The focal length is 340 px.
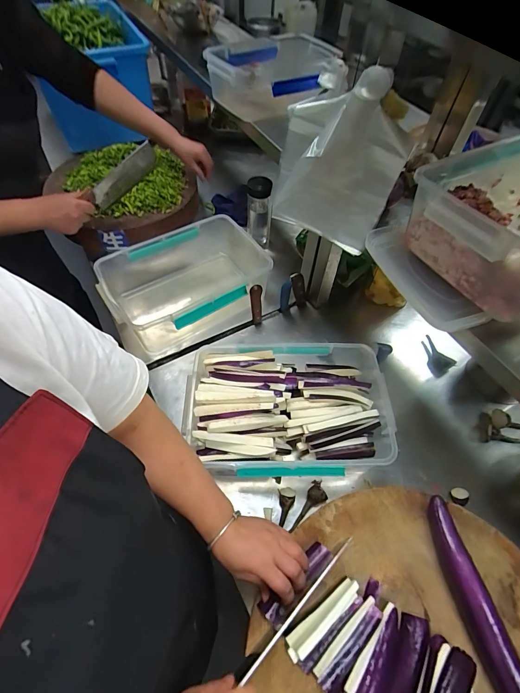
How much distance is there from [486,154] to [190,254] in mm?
748

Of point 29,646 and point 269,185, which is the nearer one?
point 29,646

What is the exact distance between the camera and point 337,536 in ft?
1.75

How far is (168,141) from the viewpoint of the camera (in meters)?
0.99

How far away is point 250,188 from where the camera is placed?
891 mm

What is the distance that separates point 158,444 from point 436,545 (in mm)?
460

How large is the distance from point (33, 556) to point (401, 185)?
0.71 m

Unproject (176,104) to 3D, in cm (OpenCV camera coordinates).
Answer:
(-34.4, -100.2, 140.1)

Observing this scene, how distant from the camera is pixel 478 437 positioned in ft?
2.39

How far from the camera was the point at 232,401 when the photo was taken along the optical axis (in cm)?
62.0

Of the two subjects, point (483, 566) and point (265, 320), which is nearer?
point (483, 566)

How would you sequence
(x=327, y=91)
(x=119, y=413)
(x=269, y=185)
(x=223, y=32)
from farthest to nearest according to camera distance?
(x=223, y=32)
(x=269, y=185)
(x=327, y=91)
(x=119, y=413)

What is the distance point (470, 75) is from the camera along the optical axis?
0.60 meters

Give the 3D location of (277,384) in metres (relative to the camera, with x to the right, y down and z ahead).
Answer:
(0.034, 0.074, 0.657)

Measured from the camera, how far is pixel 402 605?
0.49 m

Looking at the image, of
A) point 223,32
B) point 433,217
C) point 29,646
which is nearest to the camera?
point 29,646

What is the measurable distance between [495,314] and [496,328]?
47 mm

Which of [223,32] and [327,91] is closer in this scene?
[327,91]

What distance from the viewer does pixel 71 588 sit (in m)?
0.19

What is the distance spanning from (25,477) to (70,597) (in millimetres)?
71

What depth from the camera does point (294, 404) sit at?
67.8 centimetres

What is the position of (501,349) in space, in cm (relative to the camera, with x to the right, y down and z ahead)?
(39.2, 0.4, 55.0)

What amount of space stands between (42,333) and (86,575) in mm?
160
